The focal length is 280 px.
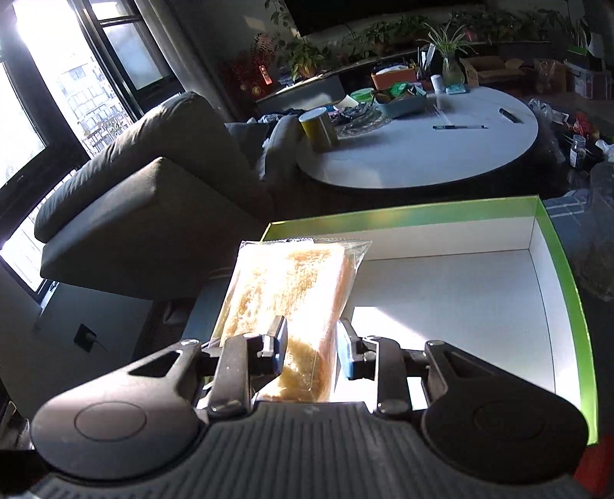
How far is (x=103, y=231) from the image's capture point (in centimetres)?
35.3

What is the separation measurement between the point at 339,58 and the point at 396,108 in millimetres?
1426

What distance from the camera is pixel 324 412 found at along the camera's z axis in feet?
0.180

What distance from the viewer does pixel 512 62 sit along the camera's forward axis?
3.978 feet

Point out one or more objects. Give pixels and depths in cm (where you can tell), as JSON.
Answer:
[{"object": "round white counter", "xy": [422, 149], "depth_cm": 56.0}, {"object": "green-rimmed box", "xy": [568, 275]}, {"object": "dark sofa", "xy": [153, 183], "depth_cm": 30.8}, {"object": "bread packet", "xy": [291, 291], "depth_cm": 16.9}]

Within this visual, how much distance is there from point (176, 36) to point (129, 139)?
1701 mm

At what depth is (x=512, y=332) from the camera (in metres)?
0.168

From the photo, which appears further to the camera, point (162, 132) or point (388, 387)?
point (162, 132)

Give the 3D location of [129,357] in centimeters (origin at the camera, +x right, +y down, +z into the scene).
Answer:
(-69.3, 39.6, 88.1)

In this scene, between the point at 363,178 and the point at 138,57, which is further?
the point at 138,57

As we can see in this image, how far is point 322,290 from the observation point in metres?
0.161

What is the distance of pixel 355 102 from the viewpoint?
2.664 ft

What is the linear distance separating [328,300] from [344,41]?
7.040ft

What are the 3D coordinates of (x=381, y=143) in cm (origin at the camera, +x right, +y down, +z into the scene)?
(17.2, -26.7, 63.6)

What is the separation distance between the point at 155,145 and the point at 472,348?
44.3cm

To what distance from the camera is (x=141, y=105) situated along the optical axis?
124.5 centimetres

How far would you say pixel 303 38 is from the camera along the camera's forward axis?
1.618 meters

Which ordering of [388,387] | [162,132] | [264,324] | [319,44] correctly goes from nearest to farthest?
[388,387] < [264,324] < [162,132] < [319,44]
